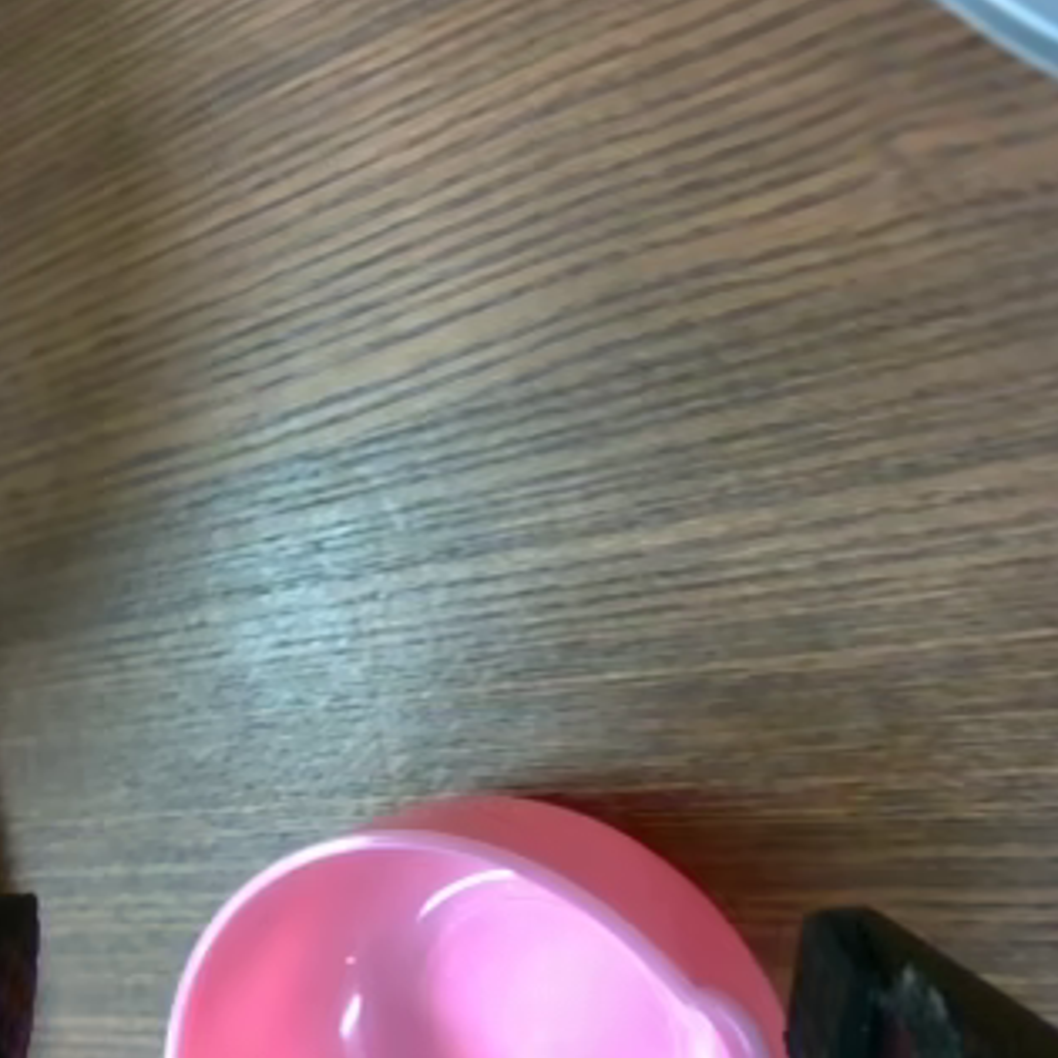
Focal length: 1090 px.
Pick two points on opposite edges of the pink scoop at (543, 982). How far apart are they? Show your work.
Actual span: about 6.9 cm
Endpoints: (183, 982), (767, 982)
Apparent span = 767 - 183 = 584 px
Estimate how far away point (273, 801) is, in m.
0.163
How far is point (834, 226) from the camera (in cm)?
12.2
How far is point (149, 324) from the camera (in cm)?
16.8
